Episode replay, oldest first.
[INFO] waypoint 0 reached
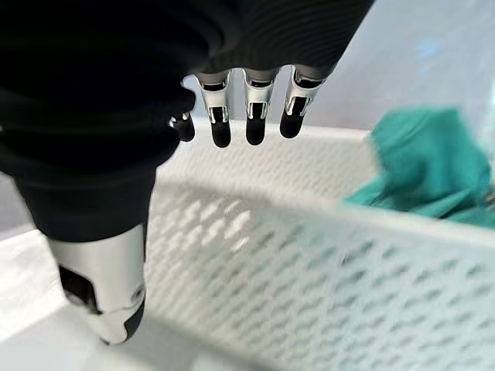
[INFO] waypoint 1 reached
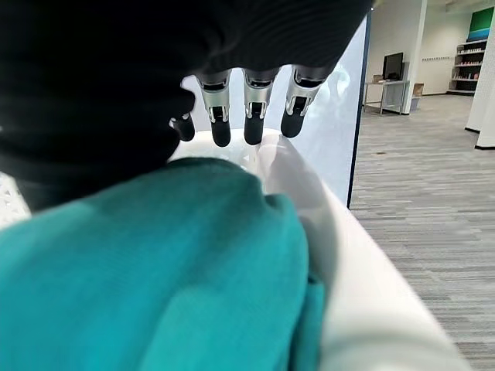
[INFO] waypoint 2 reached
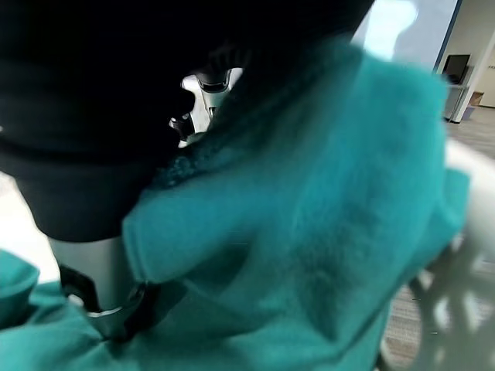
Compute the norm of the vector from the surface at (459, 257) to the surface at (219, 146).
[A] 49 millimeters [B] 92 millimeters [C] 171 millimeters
B
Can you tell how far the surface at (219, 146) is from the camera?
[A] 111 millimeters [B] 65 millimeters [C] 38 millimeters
B
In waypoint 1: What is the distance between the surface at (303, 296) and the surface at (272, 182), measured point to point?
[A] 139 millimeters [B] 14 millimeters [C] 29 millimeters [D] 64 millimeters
D
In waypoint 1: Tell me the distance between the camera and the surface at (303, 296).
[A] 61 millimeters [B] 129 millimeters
A
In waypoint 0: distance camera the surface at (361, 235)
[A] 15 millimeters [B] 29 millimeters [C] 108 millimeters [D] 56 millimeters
C
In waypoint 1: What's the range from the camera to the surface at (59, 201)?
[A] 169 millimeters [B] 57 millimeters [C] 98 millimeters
B
